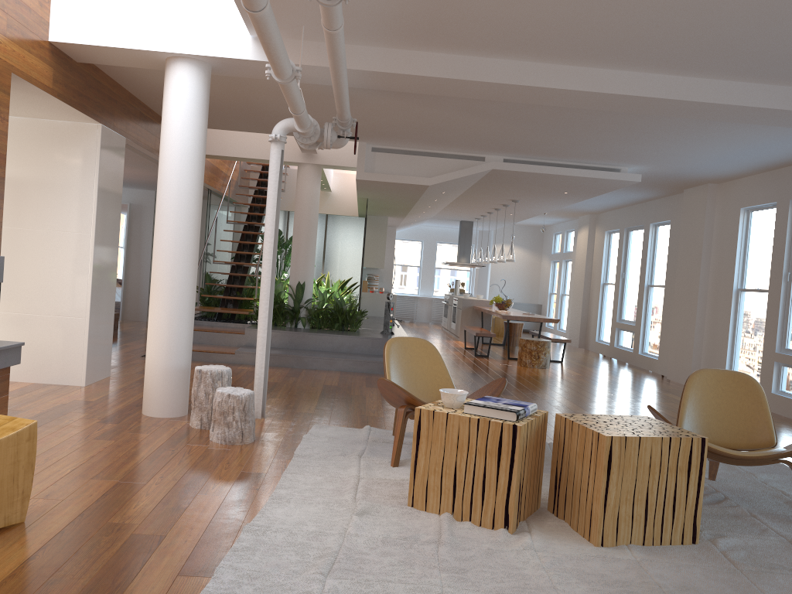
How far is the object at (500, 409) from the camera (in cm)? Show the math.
Edge pixels: (465, 402), (533, 413)
Actual size ≈ 35.1 cm
Size in pixels = √((533 - 465)² + (413 - 402)²) = 69 px
Focal length ≈ 690 px
Depth = focal length × actual size / size in pixels = 690 × 35.1 / 69 = 351.0 cm
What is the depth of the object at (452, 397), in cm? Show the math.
Edge pixels: (440, 393), (468, 393)
Actual size ≈ 14.6 cm
Size in pixels = 468 - 440 = 28 px
Depth = focal length × actual size / size in pixels = 690 × 14.6 / 28 = 359.8 cm
